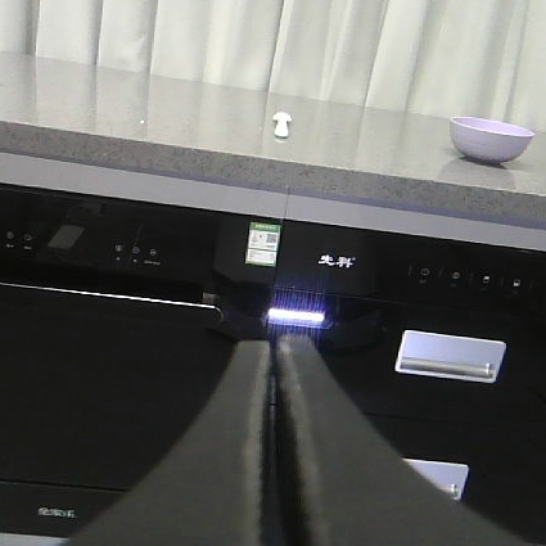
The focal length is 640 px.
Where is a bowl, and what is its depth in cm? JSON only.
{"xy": [493, 141], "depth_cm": 97.9}
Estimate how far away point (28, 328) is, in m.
0.946
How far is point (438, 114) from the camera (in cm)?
144.4
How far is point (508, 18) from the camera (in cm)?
144.7
